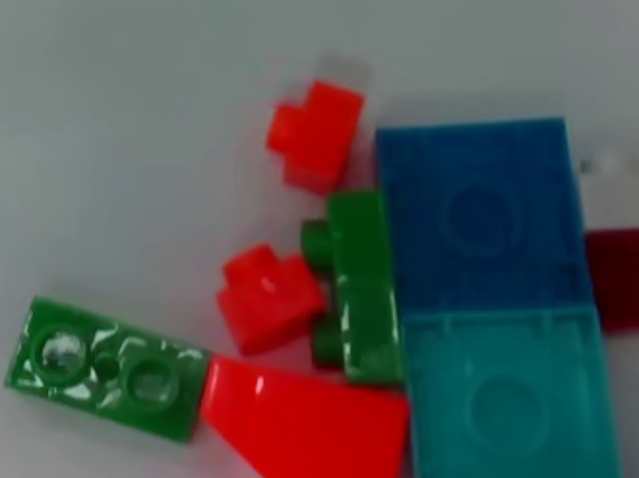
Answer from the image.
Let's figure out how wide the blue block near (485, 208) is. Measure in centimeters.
3.1 cm
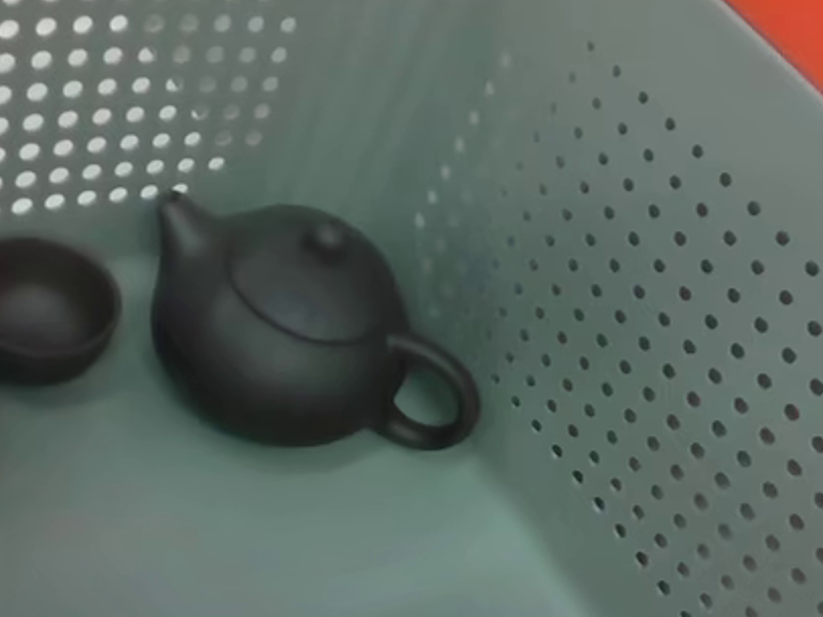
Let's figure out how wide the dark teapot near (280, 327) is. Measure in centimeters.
8.5 cm
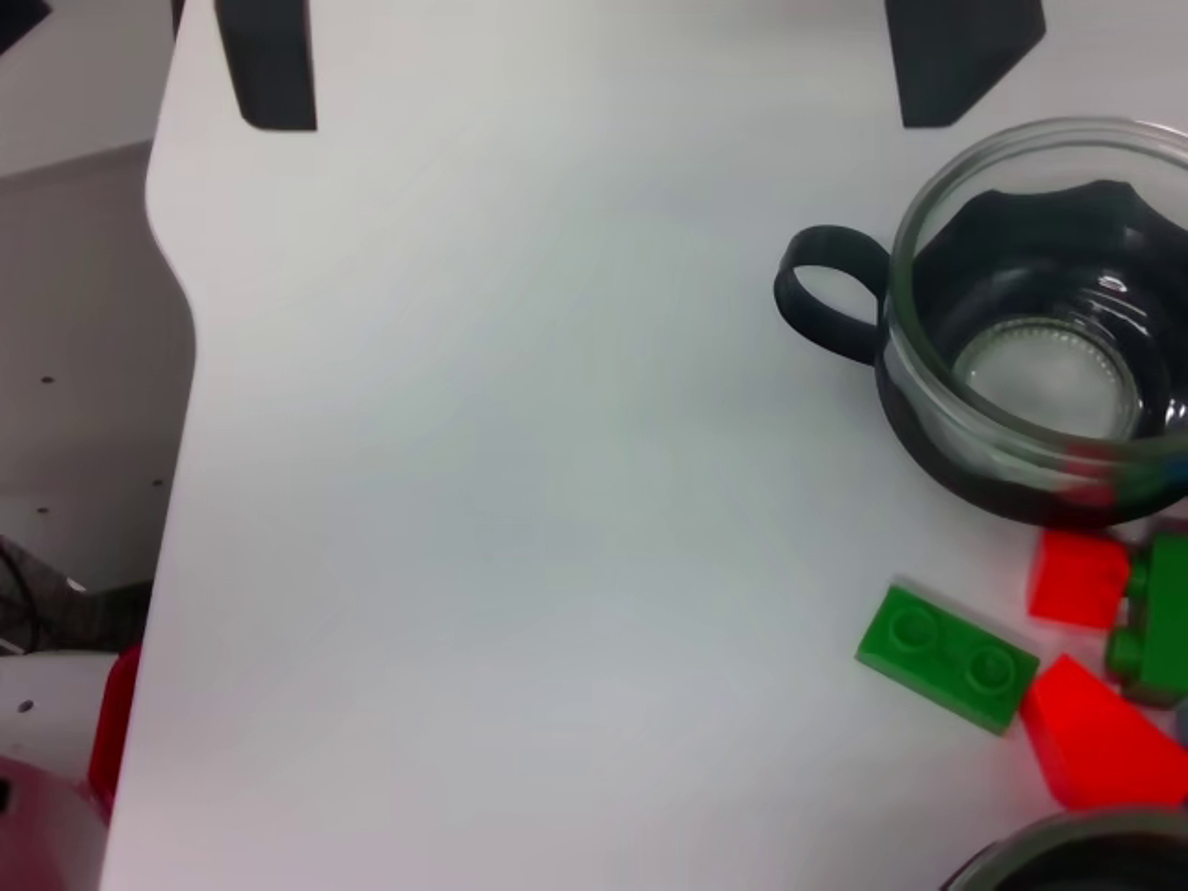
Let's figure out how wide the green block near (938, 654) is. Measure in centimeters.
1.7 cm
